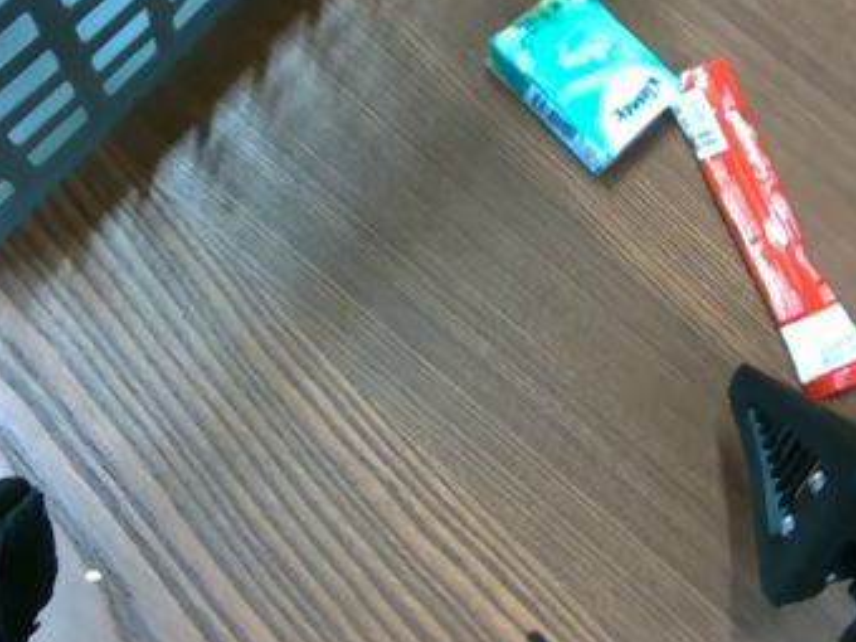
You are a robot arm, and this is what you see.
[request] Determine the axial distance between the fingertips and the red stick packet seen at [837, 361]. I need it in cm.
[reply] Looks like 21.8 cm.
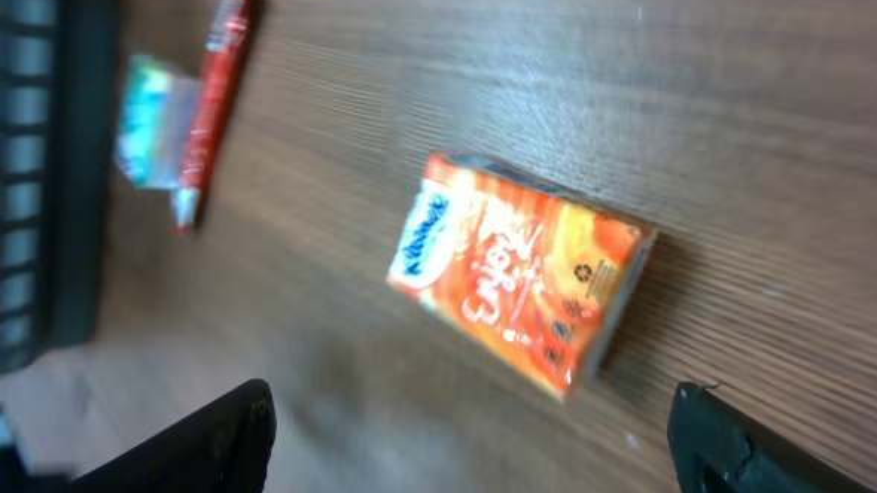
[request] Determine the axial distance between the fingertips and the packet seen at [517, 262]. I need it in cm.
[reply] Looks like 5.0 cm.
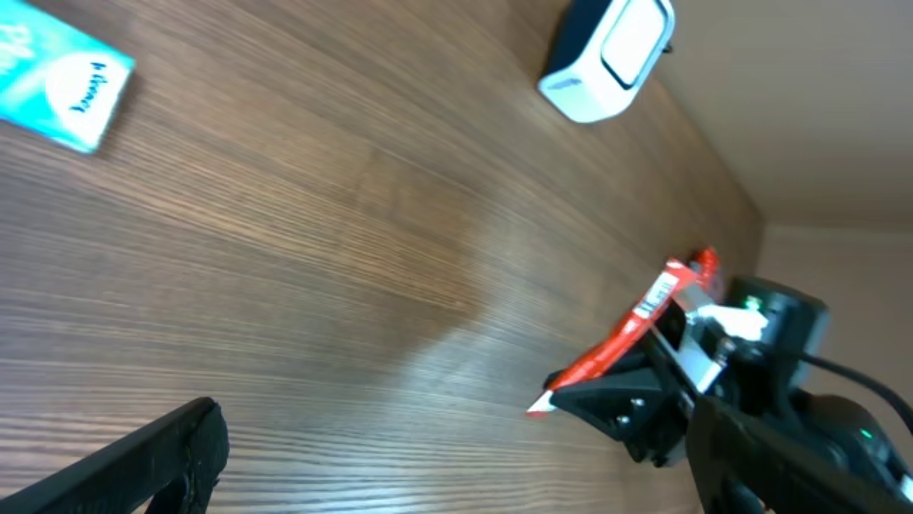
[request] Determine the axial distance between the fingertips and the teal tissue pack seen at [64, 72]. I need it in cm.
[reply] Looks like 16.1 cm.
